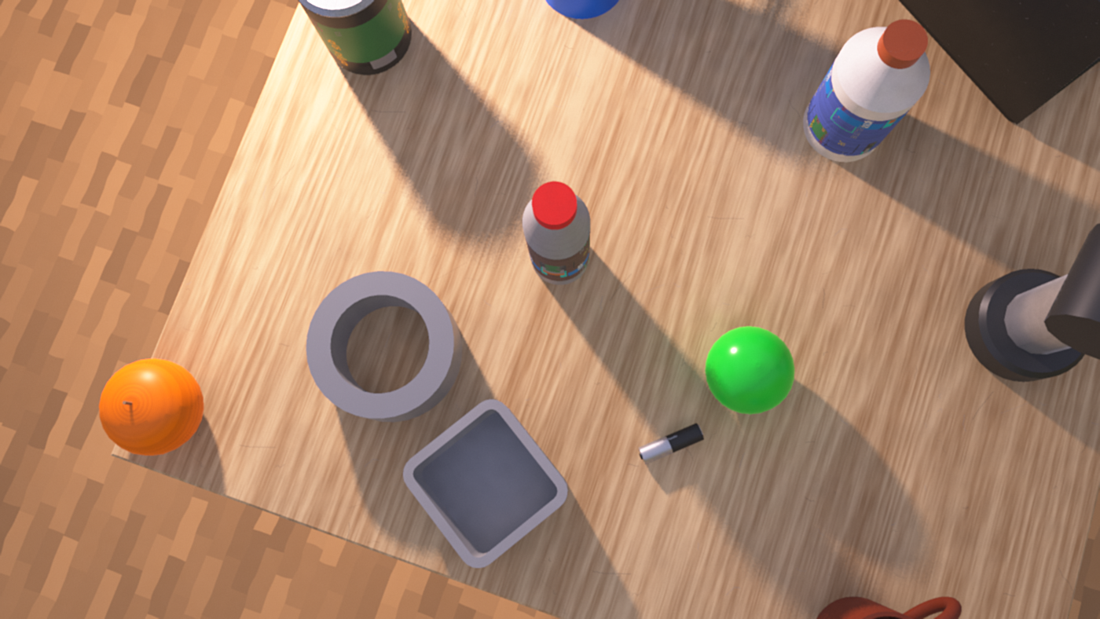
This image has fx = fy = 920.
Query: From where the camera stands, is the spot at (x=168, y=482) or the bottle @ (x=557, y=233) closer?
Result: The bottle @ (x=557, y=233).
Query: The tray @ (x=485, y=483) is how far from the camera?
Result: Approximately 28.5 inches.
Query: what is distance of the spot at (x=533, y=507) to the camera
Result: Approximately 28.3 inches.
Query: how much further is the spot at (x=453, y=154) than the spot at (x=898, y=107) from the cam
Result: Approximately 4.7 inches.
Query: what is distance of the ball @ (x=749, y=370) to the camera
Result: Approximately 26.3 inches.
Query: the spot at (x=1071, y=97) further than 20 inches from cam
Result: Yes.
